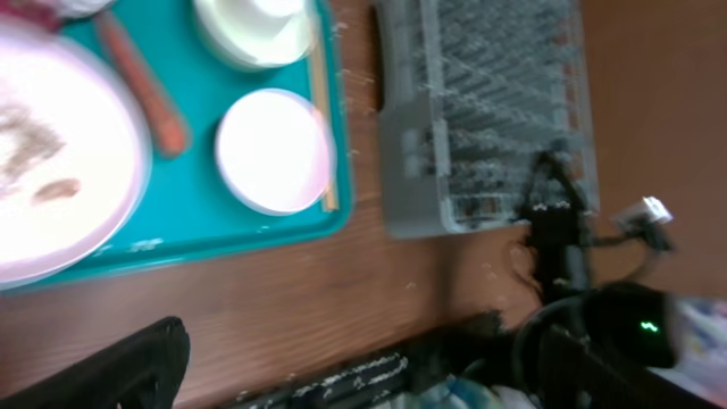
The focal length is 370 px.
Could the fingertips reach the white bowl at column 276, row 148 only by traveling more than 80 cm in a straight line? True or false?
false

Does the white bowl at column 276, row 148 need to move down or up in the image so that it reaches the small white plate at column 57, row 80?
up

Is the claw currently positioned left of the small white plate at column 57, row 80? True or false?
false

